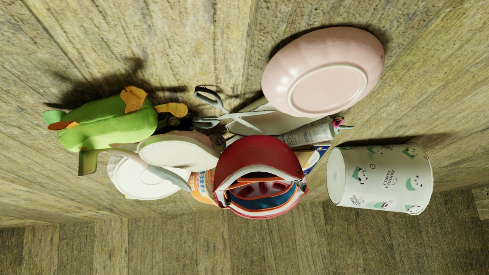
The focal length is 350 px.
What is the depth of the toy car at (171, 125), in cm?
73.8
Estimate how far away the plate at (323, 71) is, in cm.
54.3
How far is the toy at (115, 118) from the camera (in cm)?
60.6
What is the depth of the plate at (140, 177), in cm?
85.5
